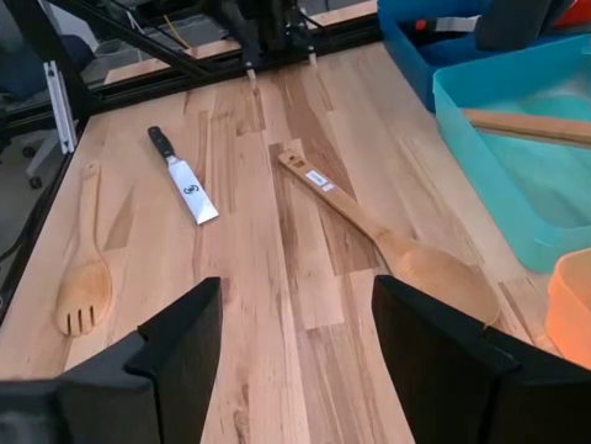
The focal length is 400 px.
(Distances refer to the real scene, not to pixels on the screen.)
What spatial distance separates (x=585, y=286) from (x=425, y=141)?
24.1 centimetres

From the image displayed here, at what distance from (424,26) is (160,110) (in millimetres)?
428

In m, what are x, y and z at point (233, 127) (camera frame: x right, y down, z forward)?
(-0.093, -0.139, 0.585)

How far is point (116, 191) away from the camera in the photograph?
52.6 centimetres

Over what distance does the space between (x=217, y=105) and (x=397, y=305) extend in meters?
0.605

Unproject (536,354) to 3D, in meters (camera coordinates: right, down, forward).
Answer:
(0.039, 0.022, 0.067)

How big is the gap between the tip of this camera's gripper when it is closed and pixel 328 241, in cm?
30.0

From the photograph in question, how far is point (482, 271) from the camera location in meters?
0.357

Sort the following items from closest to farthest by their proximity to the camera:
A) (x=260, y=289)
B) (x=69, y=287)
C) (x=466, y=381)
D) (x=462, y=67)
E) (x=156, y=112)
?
(x=466, y=381), (x=260, y=289), (x=69, y=287), (x=462, y=67), (x=156, y=112)

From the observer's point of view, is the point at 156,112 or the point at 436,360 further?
the point at 156,112

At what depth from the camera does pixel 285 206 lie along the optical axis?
1.489 ft

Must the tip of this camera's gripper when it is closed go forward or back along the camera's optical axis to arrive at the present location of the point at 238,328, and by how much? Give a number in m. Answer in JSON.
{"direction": "forward", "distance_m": 0.246}

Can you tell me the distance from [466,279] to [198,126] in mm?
435

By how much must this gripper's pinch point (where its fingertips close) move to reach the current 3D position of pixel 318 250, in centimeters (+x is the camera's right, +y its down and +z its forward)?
(1.9, 1.0, 29.2)

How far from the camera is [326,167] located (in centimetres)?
48.7

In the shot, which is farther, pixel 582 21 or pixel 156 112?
pixel 156 112

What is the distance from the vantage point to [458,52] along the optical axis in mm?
583

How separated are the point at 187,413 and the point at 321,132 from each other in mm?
495

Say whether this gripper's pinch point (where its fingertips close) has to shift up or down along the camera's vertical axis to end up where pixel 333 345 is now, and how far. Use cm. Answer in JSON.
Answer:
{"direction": "down", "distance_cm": 8.3}

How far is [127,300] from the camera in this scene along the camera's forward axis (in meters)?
0.396

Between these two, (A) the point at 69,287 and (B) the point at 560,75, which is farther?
(B) the point at 560,75

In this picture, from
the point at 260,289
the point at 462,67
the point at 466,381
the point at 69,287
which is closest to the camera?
the point at 466,381

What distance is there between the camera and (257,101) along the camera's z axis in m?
0.623

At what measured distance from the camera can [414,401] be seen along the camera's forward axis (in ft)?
0.282

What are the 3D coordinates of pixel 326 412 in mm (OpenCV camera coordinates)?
(23, 141, 296)

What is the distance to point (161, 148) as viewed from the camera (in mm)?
555

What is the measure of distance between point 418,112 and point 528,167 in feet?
0.509
